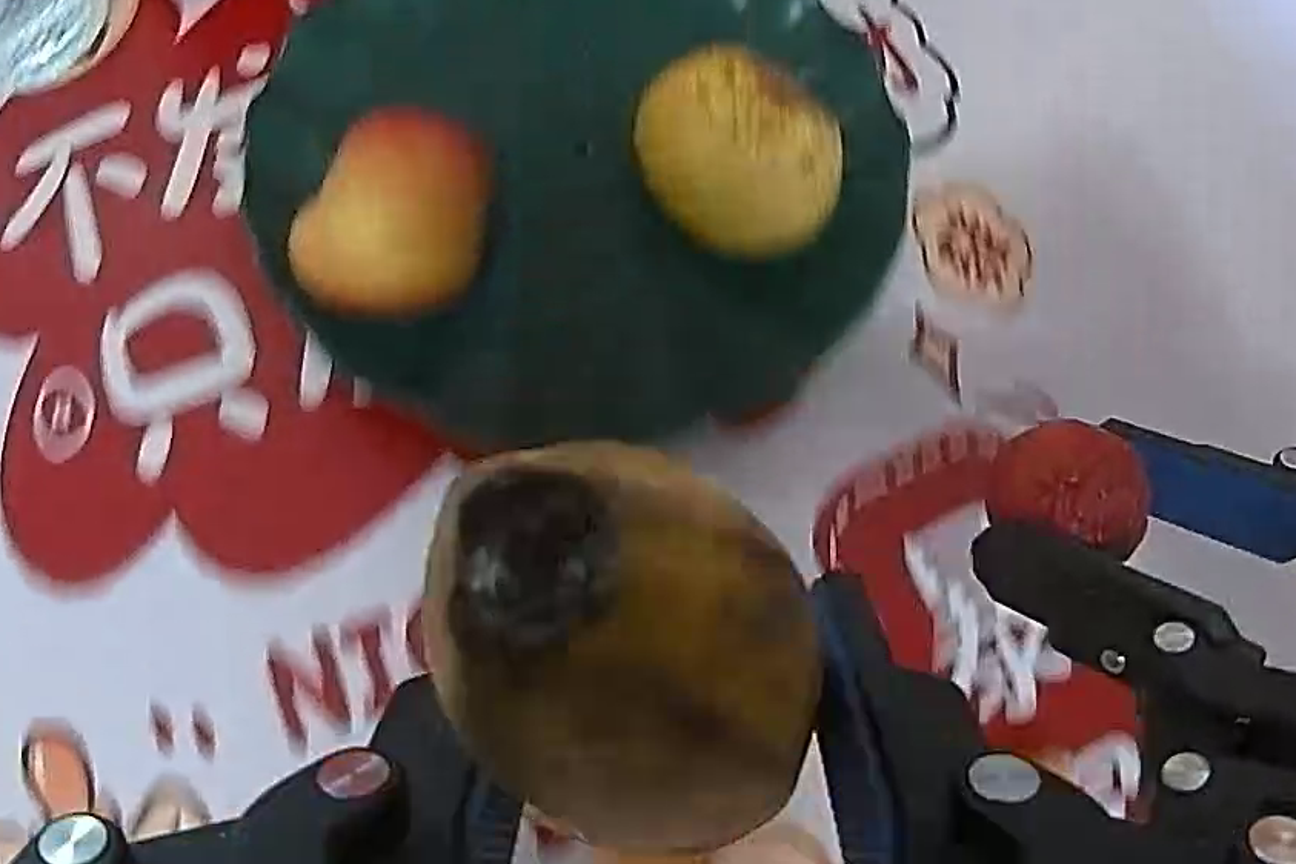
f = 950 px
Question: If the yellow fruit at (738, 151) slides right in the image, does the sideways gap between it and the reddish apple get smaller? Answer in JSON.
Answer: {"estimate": "no"}

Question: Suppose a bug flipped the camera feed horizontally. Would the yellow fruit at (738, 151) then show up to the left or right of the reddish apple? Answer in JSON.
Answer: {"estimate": "left"}

